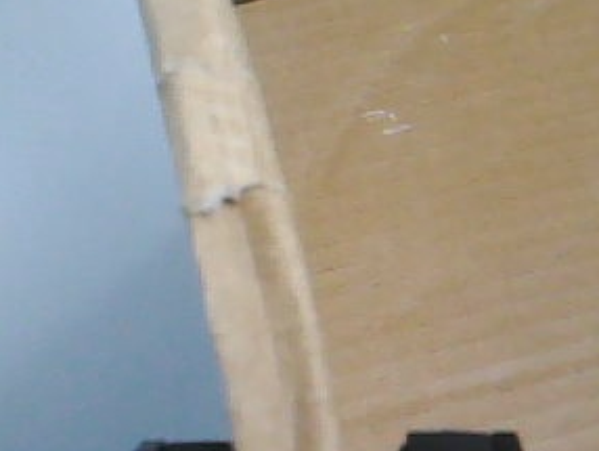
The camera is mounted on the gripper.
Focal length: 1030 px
Q1. Checking: how far is the spot at [411, 368] from the spot at [543, 252]? [inches]
A1. 2.2in

Q2. Looking at this photo, what's the depth of the spot at [543, 252]? [inches]
A2. 12.2in

Q3. I'd like the distance from the camera to the spot at [422, 242]. [inches]
A3. 12.2in

Q4. Measure how far the spot at [386, 129] and the spot at [346, 97] are from each other. [inches]
A4. 0.7in

